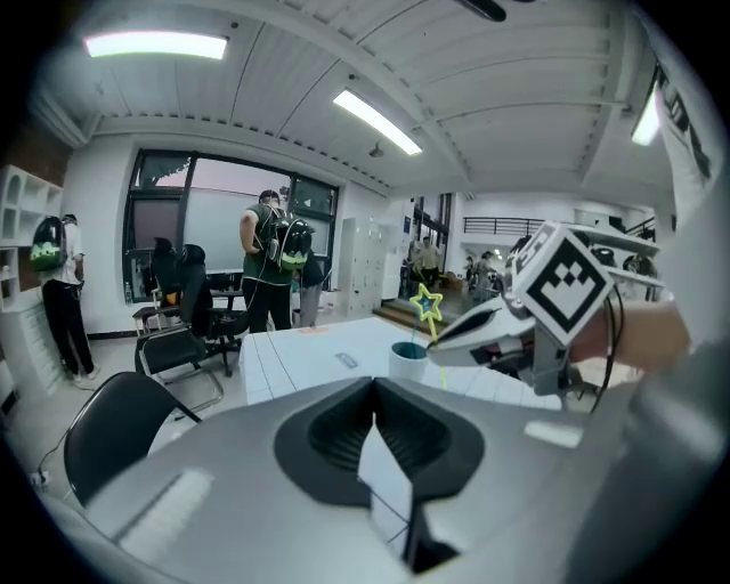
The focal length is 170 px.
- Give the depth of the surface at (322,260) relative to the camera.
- approximately 3369 mm
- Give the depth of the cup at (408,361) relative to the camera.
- approximately 291 mm
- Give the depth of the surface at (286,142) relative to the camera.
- approximately 2000 mm
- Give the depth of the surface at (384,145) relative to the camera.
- approximately 2126 mm
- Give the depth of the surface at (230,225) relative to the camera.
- approximately 2131 mm
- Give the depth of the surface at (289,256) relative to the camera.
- approximately 1236 mm
